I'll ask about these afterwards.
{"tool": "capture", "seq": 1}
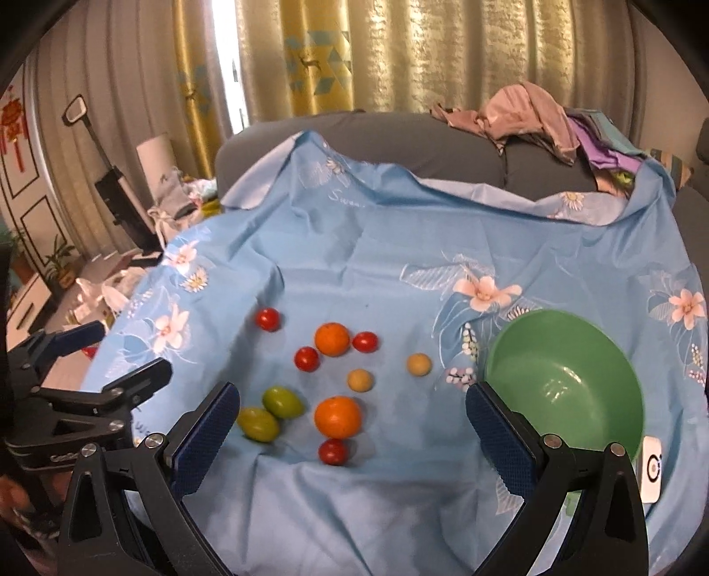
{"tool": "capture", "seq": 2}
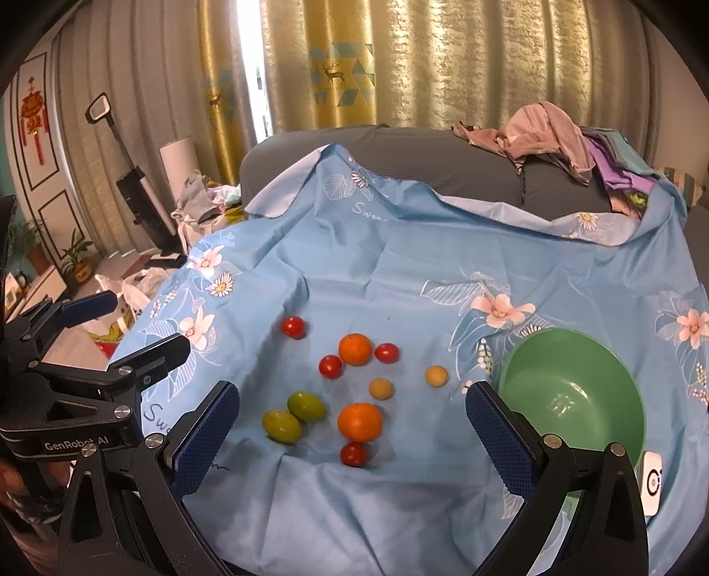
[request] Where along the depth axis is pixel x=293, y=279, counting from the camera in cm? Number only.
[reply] 42.6
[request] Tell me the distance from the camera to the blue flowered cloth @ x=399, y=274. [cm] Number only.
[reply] 43.5
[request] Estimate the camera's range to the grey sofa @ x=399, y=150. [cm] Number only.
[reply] 57.7
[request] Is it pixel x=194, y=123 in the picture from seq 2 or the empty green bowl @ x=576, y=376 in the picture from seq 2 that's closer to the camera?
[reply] empty green bowl @ x=576, y=376 in the picture from seq 2
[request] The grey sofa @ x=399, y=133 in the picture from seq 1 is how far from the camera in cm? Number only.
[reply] 54.3
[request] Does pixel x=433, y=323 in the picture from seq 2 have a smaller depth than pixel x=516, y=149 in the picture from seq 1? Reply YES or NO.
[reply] YES
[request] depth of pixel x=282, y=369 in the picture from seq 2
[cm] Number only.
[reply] 34.4
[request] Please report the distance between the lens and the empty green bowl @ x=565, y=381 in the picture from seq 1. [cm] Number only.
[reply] 25.3
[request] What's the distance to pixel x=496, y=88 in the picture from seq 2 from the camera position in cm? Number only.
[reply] 67.9
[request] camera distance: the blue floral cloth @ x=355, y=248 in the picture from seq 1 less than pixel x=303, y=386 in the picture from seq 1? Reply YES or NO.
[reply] NO
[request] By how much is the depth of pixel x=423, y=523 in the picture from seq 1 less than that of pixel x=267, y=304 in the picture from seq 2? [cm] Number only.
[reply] 23.6
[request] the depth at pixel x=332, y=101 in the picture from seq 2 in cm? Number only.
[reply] 83.0
